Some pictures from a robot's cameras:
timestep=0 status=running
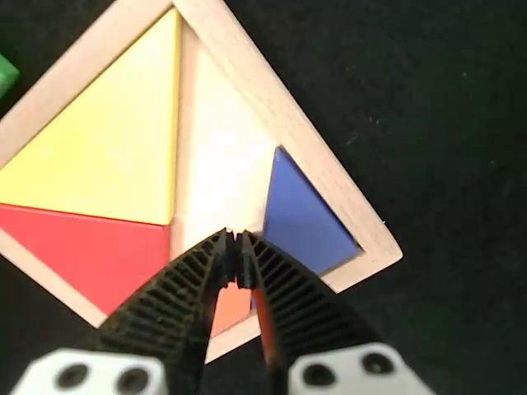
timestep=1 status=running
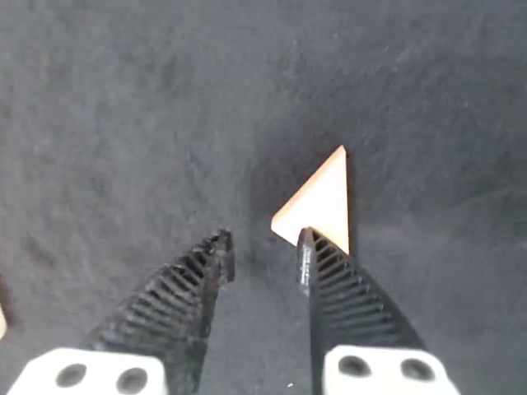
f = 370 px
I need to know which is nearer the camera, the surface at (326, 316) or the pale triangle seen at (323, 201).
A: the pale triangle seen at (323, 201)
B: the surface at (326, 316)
B
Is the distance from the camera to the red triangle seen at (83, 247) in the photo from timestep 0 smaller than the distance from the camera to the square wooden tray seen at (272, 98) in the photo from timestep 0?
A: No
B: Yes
A
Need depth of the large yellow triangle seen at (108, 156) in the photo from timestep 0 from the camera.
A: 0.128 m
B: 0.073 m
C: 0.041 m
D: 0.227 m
A
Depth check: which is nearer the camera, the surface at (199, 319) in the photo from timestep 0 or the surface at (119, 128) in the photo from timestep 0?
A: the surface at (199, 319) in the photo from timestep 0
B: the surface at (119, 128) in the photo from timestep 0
A
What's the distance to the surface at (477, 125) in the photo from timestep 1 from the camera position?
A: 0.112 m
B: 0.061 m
A
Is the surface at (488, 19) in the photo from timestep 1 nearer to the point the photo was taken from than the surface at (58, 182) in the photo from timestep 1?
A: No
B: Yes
B
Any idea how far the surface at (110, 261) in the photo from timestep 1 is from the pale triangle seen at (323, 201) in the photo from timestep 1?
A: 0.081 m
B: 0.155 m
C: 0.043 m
A
